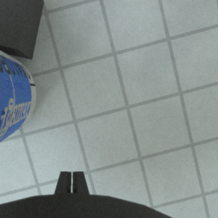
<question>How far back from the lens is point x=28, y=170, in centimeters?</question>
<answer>Around 17.4 centimeters</answer>
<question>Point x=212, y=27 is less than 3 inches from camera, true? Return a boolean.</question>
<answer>False</answer>
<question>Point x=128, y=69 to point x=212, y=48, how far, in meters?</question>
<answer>Around 0.070 meters</answer>
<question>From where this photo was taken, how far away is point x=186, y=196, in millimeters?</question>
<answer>Around 198 millimeters</answer>
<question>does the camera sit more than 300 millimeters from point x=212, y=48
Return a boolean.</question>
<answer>False</answer>
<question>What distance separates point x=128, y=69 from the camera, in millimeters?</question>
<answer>Around 180 millimeters</answer>
